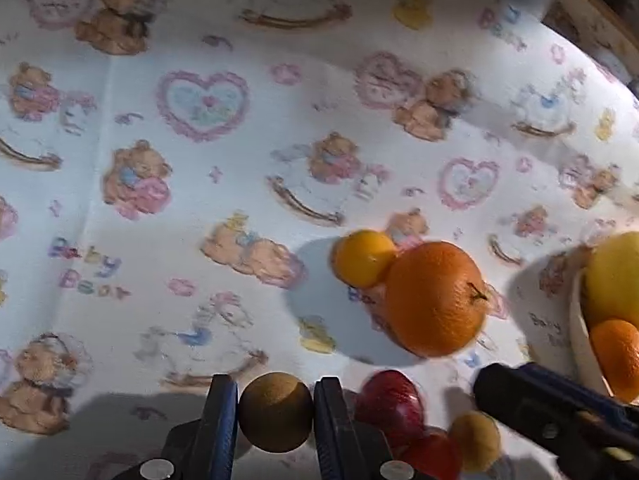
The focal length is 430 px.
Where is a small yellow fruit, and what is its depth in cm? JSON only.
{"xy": [364, 256], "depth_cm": 18.8}
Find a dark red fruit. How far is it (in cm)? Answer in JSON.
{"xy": [391, 405], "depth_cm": 13.5}
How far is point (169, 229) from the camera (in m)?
0.183
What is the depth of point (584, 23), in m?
0.232
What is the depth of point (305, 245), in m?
0.203
